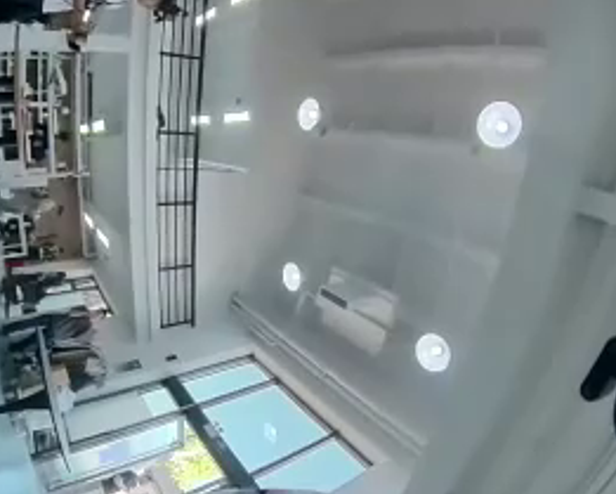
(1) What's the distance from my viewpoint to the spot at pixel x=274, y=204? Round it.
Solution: Around 809 centimetres
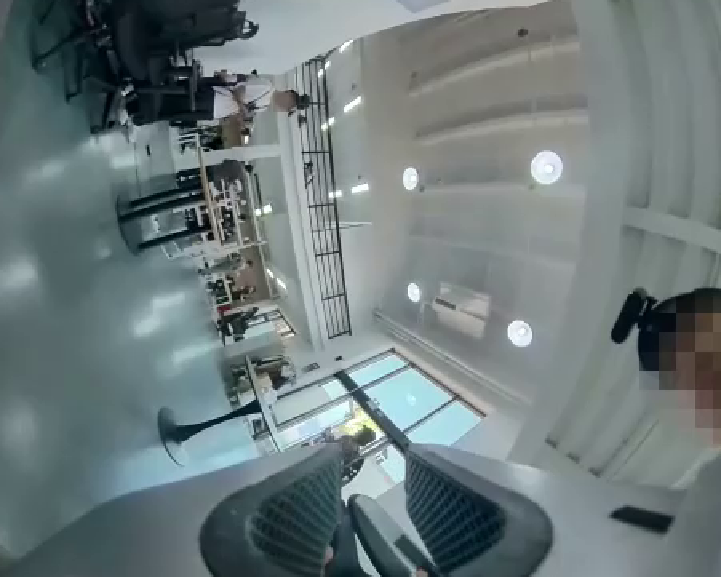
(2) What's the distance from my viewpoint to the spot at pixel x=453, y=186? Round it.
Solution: Around 598 centimetres
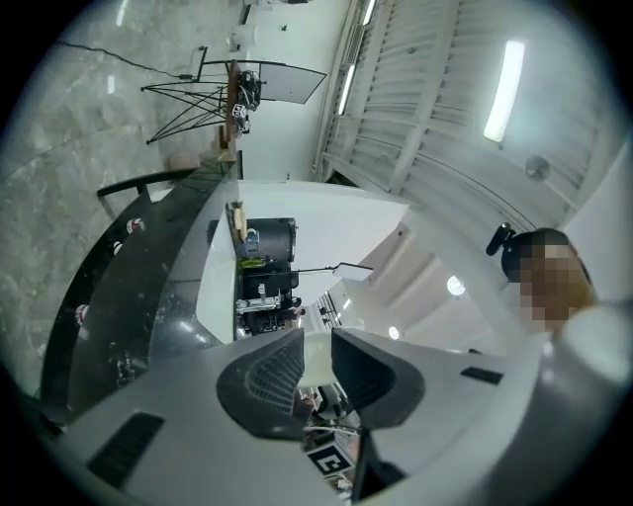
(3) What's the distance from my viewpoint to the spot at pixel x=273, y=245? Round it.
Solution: Around 173 centimetres
